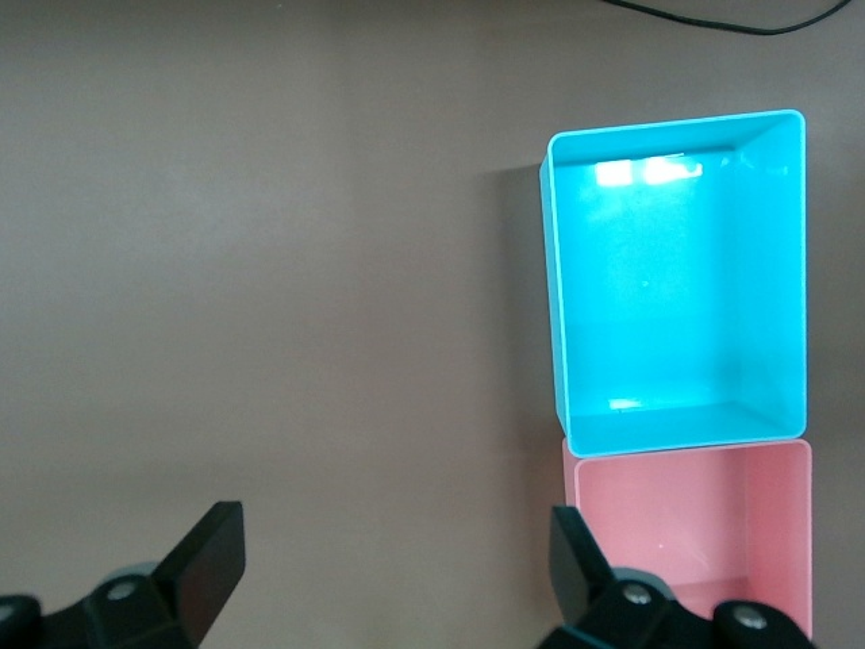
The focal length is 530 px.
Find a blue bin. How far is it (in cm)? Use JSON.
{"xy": [673, 219], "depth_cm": 59.4}
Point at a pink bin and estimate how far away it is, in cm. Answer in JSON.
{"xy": [712, 519], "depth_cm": 63.1}
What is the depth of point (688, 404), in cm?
61.9
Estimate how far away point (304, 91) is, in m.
0.584
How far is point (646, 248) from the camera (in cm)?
59.8
